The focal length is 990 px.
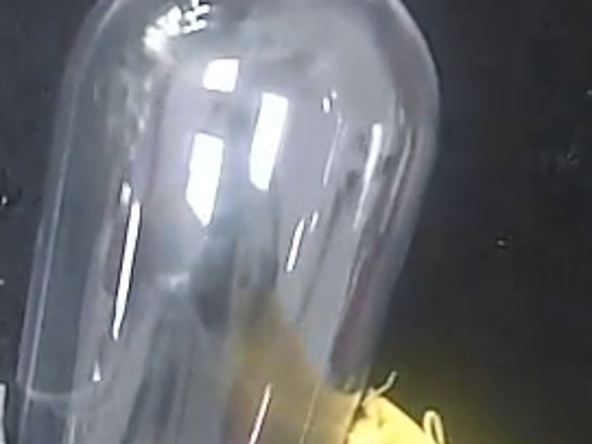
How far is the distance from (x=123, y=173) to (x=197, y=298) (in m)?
0.015

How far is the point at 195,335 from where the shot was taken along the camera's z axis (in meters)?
0.106

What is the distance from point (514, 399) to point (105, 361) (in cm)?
7.7

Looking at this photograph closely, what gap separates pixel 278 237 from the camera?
4.10 inches

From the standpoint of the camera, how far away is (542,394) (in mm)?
162

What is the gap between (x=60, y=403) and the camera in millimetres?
113

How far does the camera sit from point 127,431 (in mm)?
110

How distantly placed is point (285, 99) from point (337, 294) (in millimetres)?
22

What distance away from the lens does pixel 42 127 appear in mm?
150

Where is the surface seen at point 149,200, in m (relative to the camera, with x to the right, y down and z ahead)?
(-0.015, -0.002, 0.104)

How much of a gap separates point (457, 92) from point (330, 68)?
0.061m

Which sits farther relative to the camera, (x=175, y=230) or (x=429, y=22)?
(x=429, y=22)

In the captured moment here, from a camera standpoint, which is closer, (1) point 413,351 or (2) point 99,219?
(2) point 99,219

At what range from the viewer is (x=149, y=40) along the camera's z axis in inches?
4.05

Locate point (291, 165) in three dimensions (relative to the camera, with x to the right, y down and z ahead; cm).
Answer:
(0.0, -0.6, 10.3)

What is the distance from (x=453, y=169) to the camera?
0.160 metres

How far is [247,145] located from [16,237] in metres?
0.062

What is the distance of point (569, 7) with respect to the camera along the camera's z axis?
0.162 metres

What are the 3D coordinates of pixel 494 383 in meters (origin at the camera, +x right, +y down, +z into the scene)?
(0.031, 0.025, 0.161)
